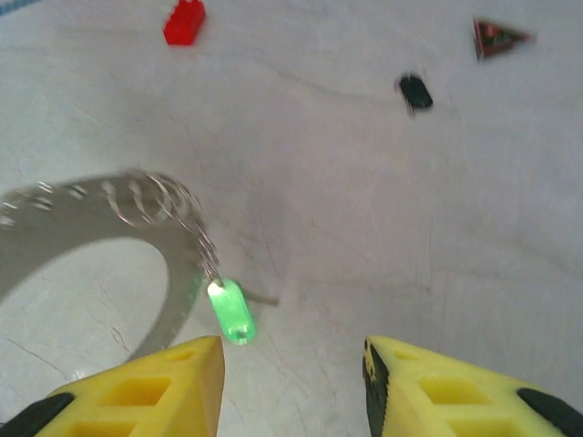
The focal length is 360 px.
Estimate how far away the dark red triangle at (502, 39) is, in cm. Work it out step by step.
Real size ≈ 5.4 cm
Endpoints: (475, 39), (529, 39)
Apparent size = 529 - 475 = 54 px
Distance = focal length × real size / apparent size = 360 × 5.4 / 54 = 36.0 cm
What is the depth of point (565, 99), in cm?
33.3
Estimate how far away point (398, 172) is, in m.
0.304
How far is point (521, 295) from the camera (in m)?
0.243
